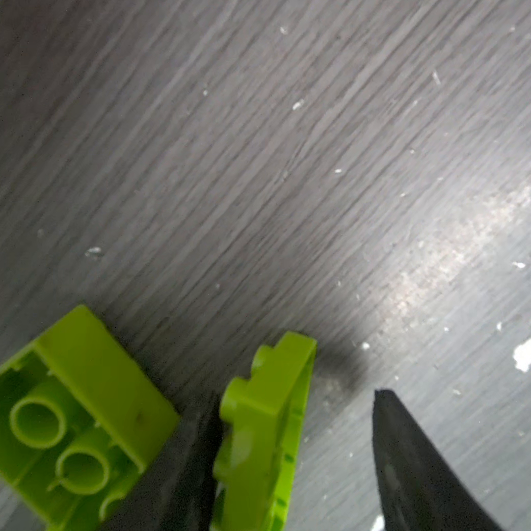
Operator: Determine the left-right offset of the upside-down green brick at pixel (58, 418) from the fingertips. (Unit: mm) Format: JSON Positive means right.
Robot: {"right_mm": -58}
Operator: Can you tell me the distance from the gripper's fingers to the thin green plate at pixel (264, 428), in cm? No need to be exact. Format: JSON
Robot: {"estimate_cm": 3}
